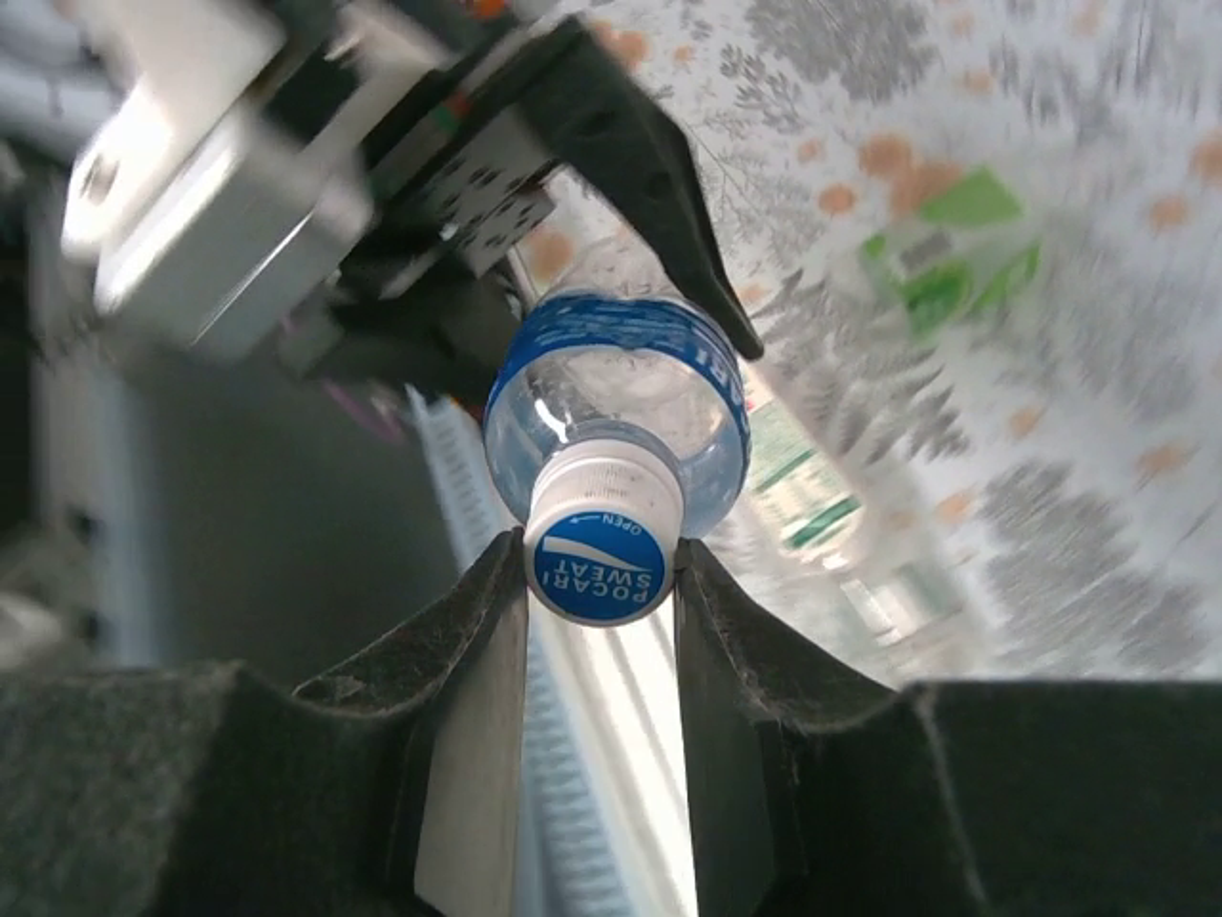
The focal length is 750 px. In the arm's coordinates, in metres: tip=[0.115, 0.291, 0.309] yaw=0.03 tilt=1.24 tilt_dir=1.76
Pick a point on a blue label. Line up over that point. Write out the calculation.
Blue label: at (600, 564)
Where the gripper would land: (605, 552)
Offset right in the image: about 0.010 m
Offset up in the image: about -0.007 m
Image right, in the arm's axes = (cos(yaw), sin(yaw)) = (cos(0.03), sin(0.03)) = (1.000, 0.030)
Image up, in the arm's axes = (-sin(yaw), cos(yaw)) = (-0.030, 1.000)
Move = offset right * image right + offset up * image up = 0.010 * (1.000, 0.030) + (-0.007) * (-0.030, 1.000) = (0.010, -0.007) m
New position = tip + move = (0.115, 0.291) + (0.010, -0.007) = (0.125, 0.284) m
Distance to move = sqrt(0.010^2 + (-0.007)^2) = 0.012 m
Lined up to begin with (within 0.02 m)? 0.012 < 0.02, so yes
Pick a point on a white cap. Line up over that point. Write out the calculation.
White cap: at (604, 524)
Where the gripper would land: (605, 552)
Offset right in the image: about 0.008 m
Offset up in the image: about 0.001 m
Image right, in the arm's axes = (cos(yaw), sin(yaw)) = (cos(0.03), sin(0.03)) = (1.000, 0.030)
Image up, in the arm's axes = (-sin(yaw), cos(yaw)) = (-0.030, 1.000)
Move = offset right * image right + offset up * image up = 0.008 * (1.000, 0.030) + 0.001 * (-0.030, 1.000) = (0.008, 0.001) m
New position = tip + move = (0.115, 0.291) + (0.008, 0.001) = (0.123, 0.292) m
Distance to move = sqrt(0.008^2 + 0.001^2) = 0.008 m
Lined up to begin with (within 0.02 m)? 0.008 < 0.02, so yes
